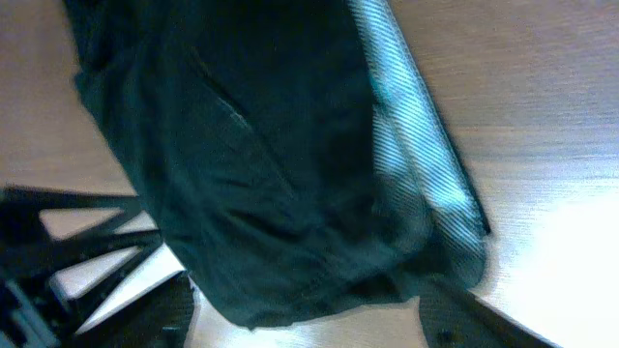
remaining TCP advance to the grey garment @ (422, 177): 100 millimeters
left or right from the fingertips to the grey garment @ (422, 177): Right
